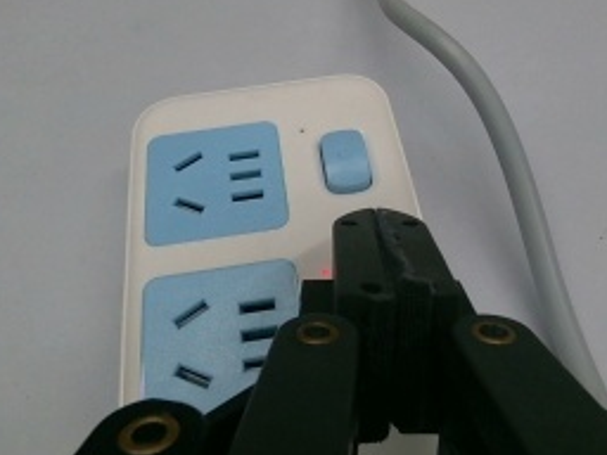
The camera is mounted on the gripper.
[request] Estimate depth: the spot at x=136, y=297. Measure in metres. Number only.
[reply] 0.116
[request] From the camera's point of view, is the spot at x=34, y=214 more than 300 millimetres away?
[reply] No.
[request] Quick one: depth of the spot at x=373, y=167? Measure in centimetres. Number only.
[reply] 12.9
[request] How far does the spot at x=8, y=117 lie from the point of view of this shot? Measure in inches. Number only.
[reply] 7.5
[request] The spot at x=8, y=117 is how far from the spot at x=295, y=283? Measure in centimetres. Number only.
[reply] 13.8
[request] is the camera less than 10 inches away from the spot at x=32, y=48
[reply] Yes.
